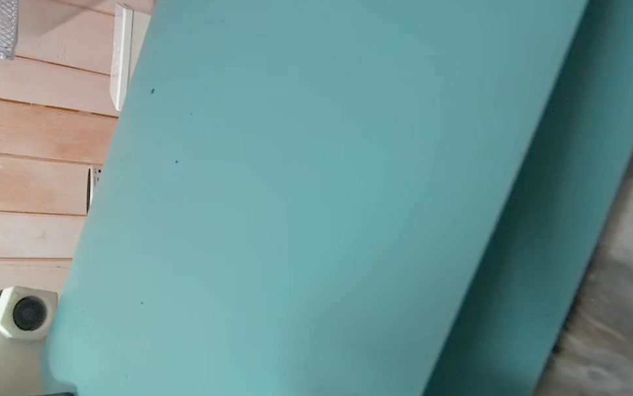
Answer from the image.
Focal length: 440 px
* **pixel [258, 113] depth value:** 0.14 m.
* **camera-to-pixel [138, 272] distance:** 0.19 m.
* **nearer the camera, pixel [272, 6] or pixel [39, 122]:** Pixel [272, 6].
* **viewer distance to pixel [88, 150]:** 0.59 m.
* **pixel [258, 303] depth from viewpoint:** 0.13 m.
